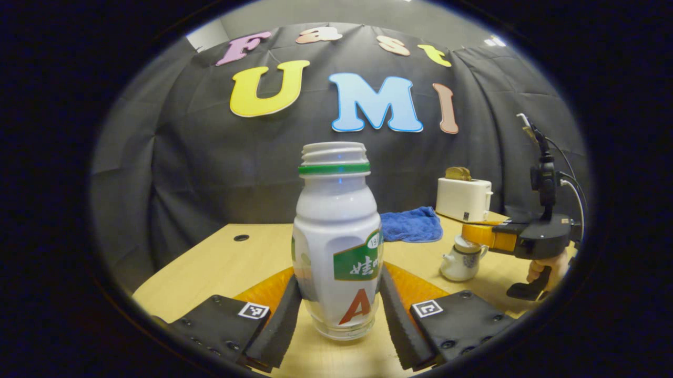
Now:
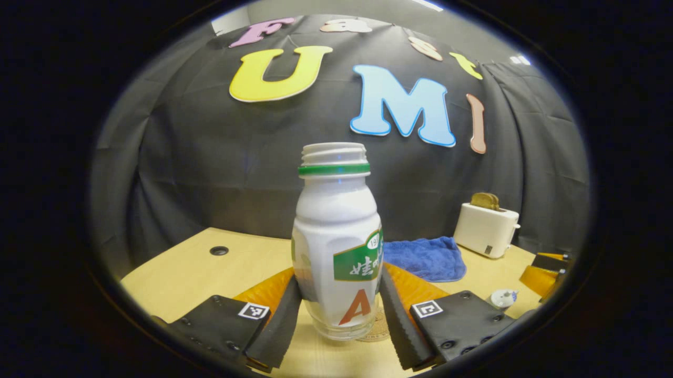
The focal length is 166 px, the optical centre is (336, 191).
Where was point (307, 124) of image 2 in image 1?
[299, 128]
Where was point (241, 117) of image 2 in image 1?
[245, 129]
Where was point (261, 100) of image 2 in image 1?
[260, 114]
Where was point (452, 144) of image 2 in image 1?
[420, 129]
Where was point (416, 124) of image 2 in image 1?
[386, 117]
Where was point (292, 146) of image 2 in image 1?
[290, 148]
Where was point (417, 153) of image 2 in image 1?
[389, 140]
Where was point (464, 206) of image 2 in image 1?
[440, 180]
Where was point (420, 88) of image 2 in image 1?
[387, 86]
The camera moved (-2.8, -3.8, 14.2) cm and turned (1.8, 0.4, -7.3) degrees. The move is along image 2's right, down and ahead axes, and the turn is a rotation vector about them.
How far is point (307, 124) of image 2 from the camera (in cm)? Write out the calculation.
In image 1: (299, 128)
Lens distortion: too large to triangulate
Depth ≈ 45.8 cm
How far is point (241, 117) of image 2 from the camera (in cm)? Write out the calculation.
In image 1: (245, 129)
Lens distortion: too large to triangulate
Depth ≈ 43.5 cm
